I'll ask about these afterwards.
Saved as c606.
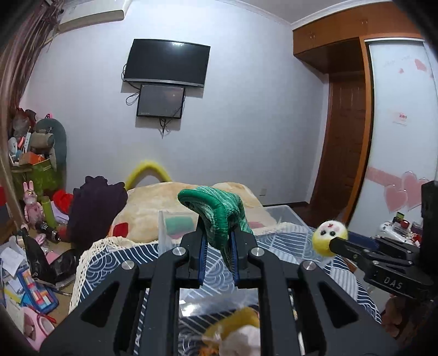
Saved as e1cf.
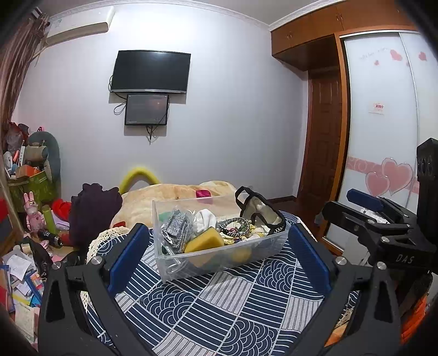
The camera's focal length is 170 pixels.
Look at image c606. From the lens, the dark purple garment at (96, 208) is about 55.5 centimeters away.
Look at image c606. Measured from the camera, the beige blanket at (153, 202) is 66.6 centimeters away.
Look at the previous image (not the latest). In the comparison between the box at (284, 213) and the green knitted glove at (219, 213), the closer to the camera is the green knitted glove.
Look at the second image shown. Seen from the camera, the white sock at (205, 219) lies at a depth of 31.0 centimeters.
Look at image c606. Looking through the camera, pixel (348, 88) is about 149.5 centimeters away.
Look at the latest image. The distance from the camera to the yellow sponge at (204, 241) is 24.9 centimeters.
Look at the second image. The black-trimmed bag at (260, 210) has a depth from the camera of 35.2 centimeters.
